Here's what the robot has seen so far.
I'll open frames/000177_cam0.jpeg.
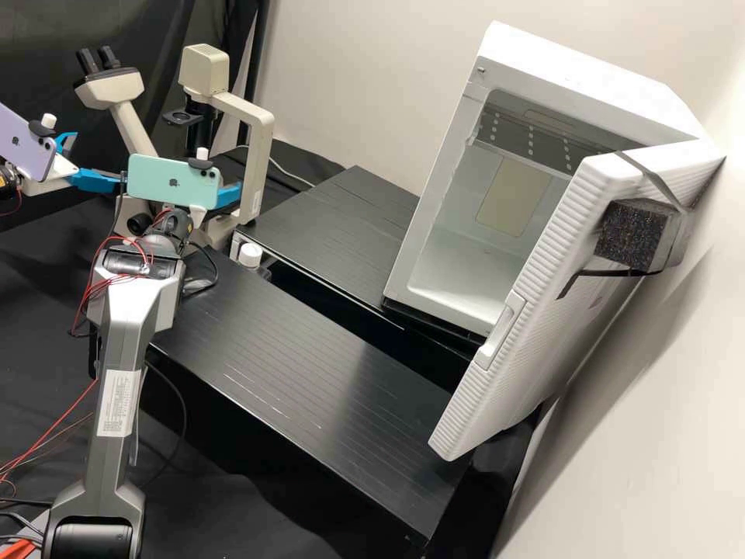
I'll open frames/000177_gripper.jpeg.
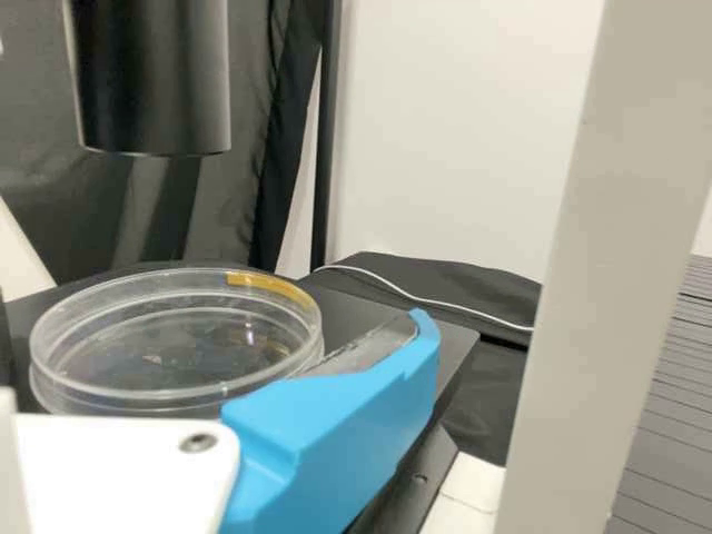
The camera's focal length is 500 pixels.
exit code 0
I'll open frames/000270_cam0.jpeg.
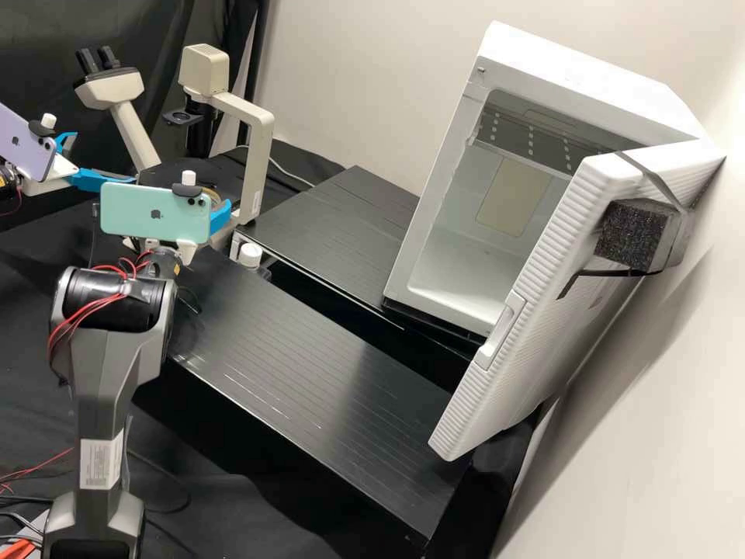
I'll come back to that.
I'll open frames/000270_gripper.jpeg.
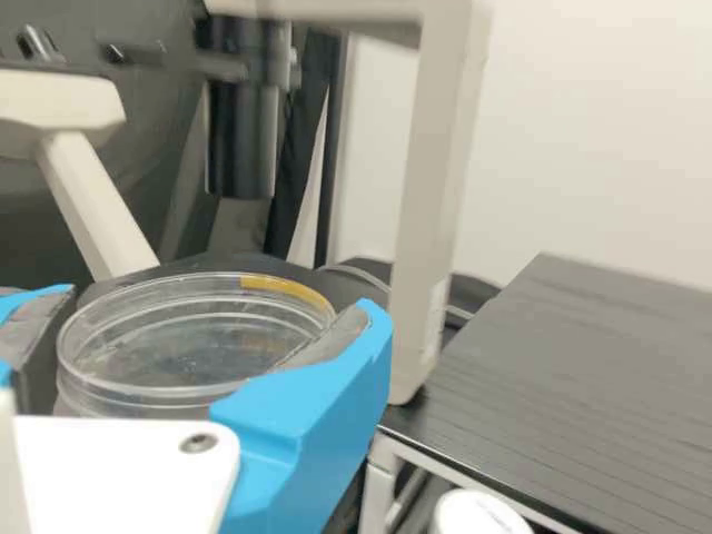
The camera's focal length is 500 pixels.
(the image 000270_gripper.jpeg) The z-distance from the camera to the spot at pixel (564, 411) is 34.4 cm.
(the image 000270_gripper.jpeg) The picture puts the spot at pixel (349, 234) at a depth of 128.2 cm.
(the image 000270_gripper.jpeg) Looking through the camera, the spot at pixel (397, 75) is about 111.2 cm away.
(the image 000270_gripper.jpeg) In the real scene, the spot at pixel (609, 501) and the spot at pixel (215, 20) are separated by 33.7 cm, point to point.
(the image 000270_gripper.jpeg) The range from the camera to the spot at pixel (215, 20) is 28.7 cm.
